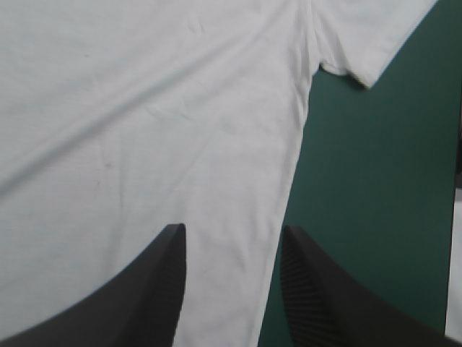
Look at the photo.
Along the viewing direction, how far away is the T-shirt at (154, 113)?
a: 285 millimetres
b: 487 millimetres
a
How far must I translate sideways so my jaws align with the T-shirt at (154, 113)?
a: 62 millimetres left
b: 62 millimetres right
a
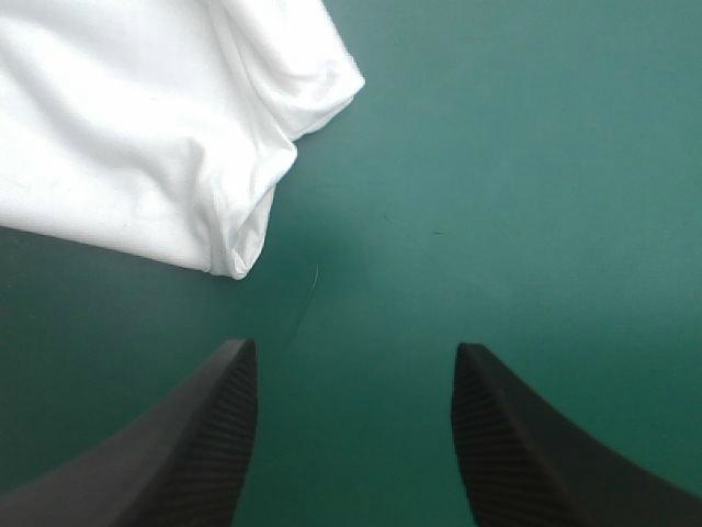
Along the viewing direction, how far away is the white T-shirt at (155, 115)?
a: 107 millimetres
b: 216 millimetres
b
How far must I translate sideways so my jaws align with the white T-shirt?
a: 79 millimetres right
b: 79 millimetres left
b
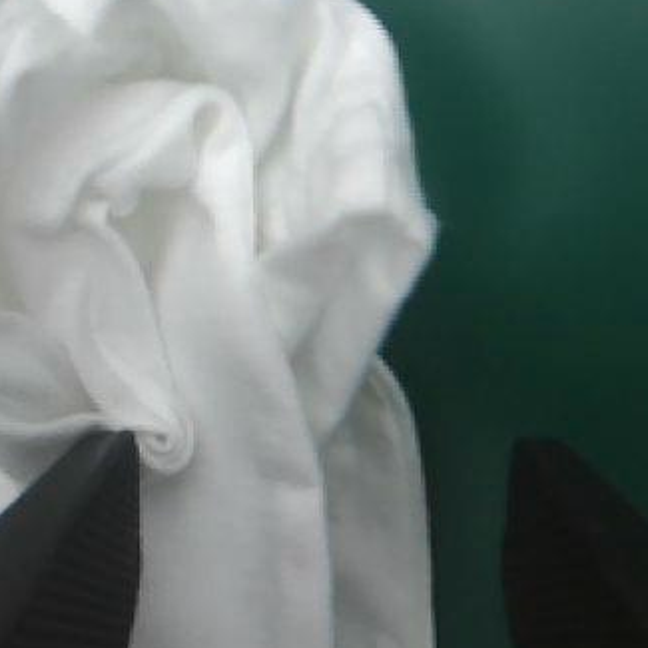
Along the viewing direction, how far away is the cloth at (110, 192)?
a: 116 millimetres
b: 249 millimetres
c: 54 millimetres
a
How far must I translate sideways so my jaws align with the cloth at (110, 192)?
a: 25 millimetres right
b: 25 millimetres left
b
